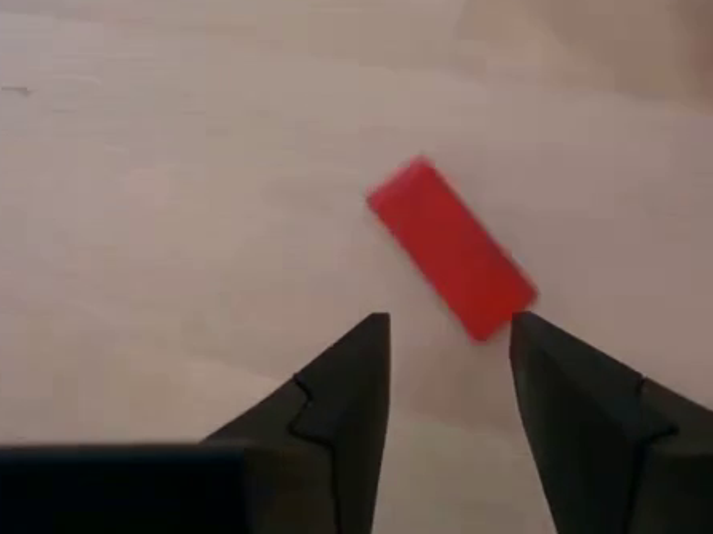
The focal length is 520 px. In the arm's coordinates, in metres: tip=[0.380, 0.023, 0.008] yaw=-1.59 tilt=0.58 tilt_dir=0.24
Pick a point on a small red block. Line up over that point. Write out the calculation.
Small red block: pixel (453, 251)
Spot straight below the gripper: (464, 337)
Gap right in the image ≈ -0.002 m
Gap up in the image ≈ 0.022 m
Image right, in the arm's axes = (cos(yaw), sin(yaw)) = (cos(-1.59), sin(-1.59)) = (-0.019, -1.000)
Image up, in the arm's axes = (-sin(yaw), cos(yaw)) = (1.000, -0.019)
Move = gap right * image right + gap up * image up = -0.002 * (-0.019, -1.000) + 0.022 * (1.000, -0.019) = (0.022, 0.002) m
New position = tip + move = (0.380, 0.023) + (0.022, 0.002) = (0.402, 0.025) m
Distance to move = sqrt(0.022^2 + 0.002^2) = 0.022 m
Lined up before moving (within 0.02 m)? 0.022 >= 0.02, so no
